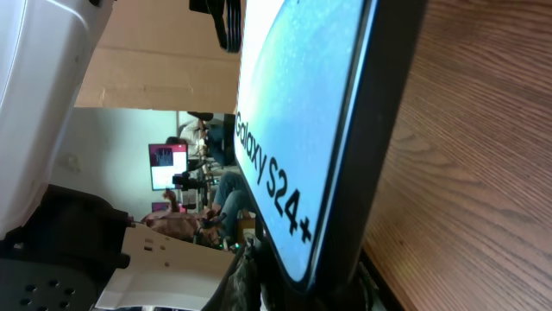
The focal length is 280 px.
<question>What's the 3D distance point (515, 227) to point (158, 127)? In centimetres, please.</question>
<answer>370.2 centimetres</answer>
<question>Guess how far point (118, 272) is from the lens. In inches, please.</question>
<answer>9.1 inches</answer>
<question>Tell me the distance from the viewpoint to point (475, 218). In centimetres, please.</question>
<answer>27.6 centimetres</answer>
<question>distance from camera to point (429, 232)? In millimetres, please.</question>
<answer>334 millimetres</answer>
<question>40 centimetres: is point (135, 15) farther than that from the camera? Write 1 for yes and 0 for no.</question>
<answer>1</answer>
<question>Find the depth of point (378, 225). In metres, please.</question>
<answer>0.424 metres</answer>
